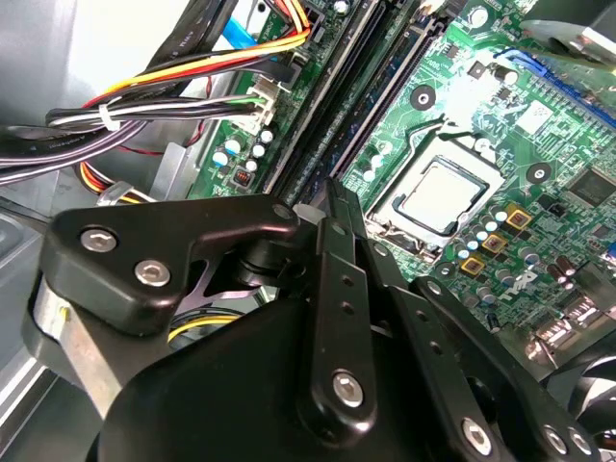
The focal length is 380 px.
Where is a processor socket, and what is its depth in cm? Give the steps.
Position in the image: (446, 183)
Edges: (395, 242), (472, 150)
Apparent size = √((472 − 395)² + (242 − 150)²) = 120 px
Actual size ≈ 6.5 cm
Distance from the camera = focal length × actual size ÷ apparent size = 380 × 6.5 ÷ 120 = 20.6 cm
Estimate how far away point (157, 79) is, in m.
0.13
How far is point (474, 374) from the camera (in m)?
0.10
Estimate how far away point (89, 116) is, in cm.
13.5
